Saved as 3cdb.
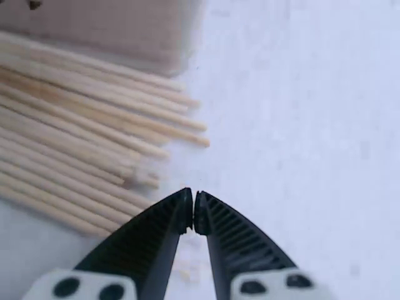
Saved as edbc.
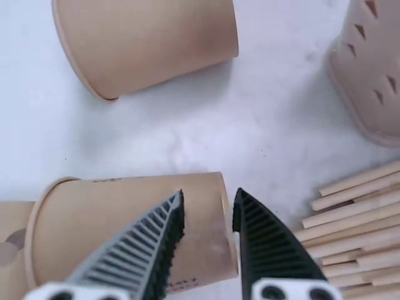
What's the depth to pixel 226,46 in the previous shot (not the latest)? 19.9 cm
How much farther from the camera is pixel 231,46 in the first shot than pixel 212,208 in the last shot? 7.1 cm
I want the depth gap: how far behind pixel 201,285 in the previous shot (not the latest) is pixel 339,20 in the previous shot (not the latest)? 6.3 cm
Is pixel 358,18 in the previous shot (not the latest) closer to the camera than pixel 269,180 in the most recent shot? no
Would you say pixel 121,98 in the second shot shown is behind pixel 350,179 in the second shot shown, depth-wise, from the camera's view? yes
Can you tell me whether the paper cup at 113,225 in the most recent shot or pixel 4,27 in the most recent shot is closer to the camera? the paper cup at 113,225 in the most recent shot
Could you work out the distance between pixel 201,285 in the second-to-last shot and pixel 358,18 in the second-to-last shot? 23.0 cm
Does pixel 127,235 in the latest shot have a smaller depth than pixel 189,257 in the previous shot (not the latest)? yes
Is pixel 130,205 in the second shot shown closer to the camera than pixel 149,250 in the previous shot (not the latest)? no
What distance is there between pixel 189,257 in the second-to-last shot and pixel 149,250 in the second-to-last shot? 7.7 cm
